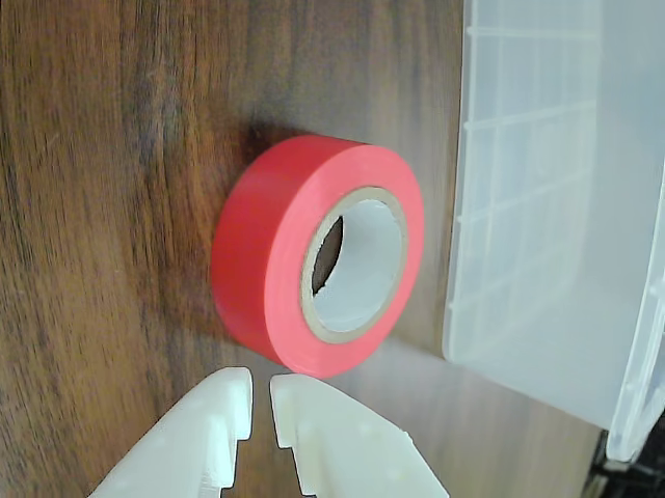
Where along the depth axis is the tape at [312, 260], counting from the camera?
(A) 13 cm
(B) 23 cm
(C) 7 cm
(D) 43 cm
(A) 13 cm
Where along the depth axis is the point at [49, 102], counting from the camera?
(A) 3 cm
(B) 6 cm
(C) 9 cm
(D) 4 cm
(C) 9 cm
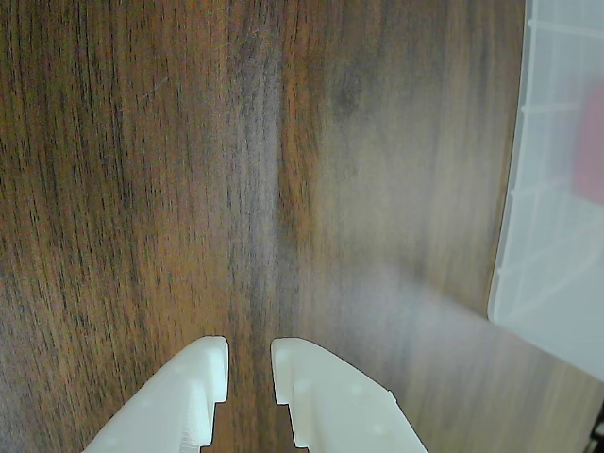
Where along the depth axis is the point at [218, 96], counting from the camera?
(A) 3 cm
(B) 5 cm
(C) 10 cm
(C) 10 cm
Where along the depth axis is the point at [16, 370], counting from the camera?
(A) 16 cm
(B) 9 cm
(C) 6 cm
(D) 3 cm
(B) 9 cm
